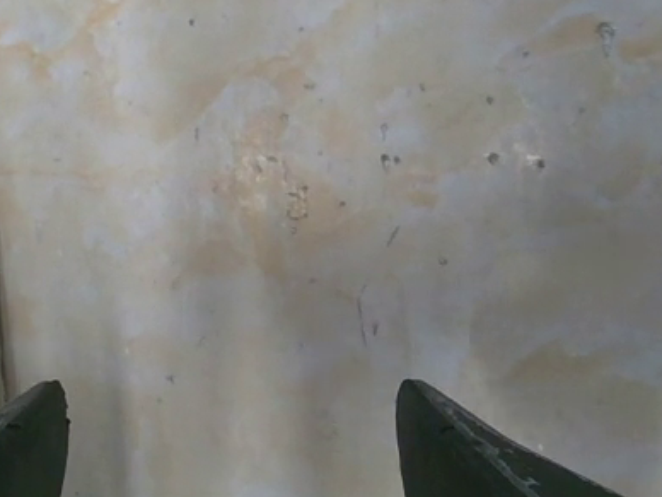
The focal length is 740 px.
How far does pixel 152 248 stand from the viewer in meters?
0.212

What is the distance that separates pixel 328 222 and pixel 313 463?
0.216ft

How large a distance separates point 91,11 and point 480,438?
6.56 inches

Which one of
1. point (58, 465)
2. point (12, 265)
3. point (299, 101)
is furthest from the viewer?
point (12, 265)

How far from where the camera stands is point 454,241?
0.570 feet

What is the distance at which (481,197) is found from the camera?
6.68 inches

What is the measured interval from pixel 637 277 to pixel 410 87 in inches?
2.51

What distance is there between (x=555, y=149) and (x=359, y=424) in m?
0.082

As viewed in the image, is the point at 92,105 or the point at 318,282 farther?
the point at 92,105

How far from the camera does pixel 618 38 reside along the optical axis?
155mm

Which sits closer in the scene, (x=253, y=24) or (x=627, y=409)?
(x=627, y=409)

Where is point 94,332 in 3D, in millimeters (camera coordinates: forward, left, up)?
(227, 75, -26)

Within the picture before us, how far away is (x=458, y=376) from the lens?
0.581 ft

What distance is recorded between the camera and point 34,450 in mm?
117

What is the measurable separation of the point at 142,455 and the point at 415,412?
0.403ft

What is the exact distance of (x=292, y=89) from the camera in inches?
7.35

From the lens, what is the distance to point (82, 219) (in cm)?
22.3

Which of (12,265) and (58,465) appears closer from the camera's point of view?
(58,465)

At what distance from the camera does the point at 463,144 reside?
0.558ft

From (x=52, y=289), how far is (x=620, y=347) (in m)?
0.168

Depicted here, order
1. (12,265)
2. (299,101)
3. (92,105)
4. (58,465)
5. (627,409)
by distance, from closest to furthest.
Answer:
(58,465) < (627,409) < (299,101) < (92,105) < (12,265)

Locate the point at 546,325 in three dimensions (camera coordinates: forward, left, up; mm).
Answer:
(167, -47, -17)

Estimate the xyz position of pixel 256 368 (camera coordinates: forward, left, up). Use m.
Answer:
(0.202, 0.021, -0.033)
